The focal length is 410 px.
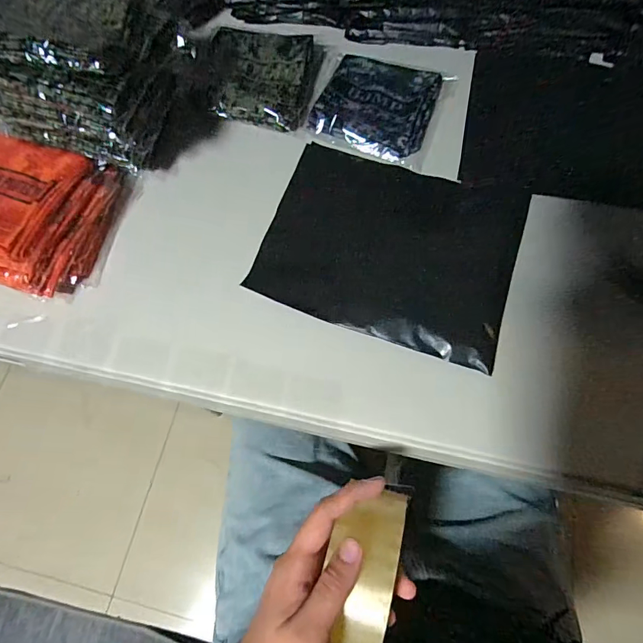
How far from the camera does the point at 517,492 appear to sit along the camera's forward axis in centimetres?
47.4

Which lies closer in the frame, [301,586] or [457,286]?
[301,586]

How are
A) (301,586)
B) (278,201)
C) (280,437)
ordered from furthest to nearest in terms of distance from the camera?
(280,437)
(278,201)
(301,586)

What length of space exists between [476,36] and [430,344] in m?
0.384

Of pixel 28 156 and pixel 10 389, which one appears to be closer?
pixel 28 156

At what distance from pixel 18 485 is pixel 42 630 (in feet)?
1.096

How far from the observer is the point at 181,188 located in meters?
0.434

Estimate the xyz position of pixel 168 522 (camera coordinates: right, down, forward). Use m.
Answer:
(-0.372, 0.489, 1.004)

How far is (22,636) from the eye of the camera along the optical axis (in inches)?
36.11

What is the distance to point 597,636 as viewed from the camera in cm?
122.6

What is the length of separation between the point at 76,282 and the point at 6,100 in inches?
6.39

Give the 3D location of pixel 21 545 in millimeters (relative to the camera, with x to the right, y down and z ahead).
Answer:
(-729, 542, 1002)

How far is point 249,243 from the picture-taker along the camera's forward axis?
1.343 ft

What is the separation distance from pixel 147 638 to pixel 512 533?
0.842 metres

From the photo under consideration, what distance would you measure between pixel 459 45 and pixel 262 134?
26.9cm

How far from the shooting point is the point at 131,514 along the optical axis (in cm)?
101.3

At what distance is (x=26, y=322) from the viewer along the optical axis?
382mm

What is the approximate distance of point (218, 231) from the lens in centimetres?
41.3

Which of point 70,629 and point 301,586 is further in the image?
point 70,629

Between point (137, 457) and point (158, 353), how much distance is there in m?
0.814

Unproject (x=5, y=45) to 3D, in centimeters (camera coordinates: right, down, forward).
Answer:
(-24.3, -21.2, 31.8)

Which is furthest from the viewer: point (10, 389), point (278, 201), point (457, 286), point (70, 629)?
point (10, 389)

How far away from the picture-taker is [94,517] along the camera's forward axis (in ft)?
3.336
